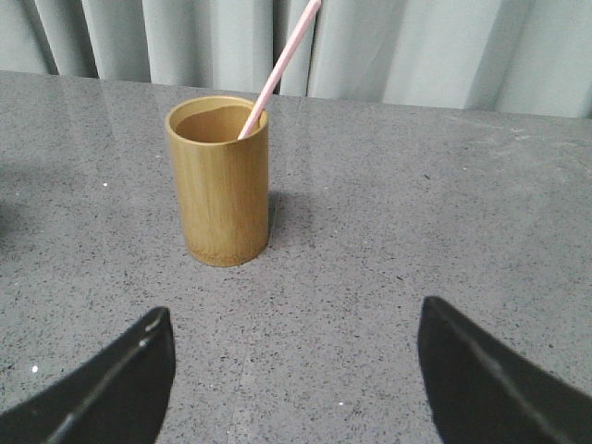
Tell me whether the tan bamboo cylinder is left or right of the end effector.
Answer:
Left
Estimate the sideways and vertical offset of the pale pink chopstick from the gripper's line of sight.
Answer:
6mm right, 86mm up
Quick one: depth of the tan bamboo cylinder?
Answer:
341mm
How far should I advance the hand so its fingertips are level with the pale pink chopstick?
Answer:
270mm
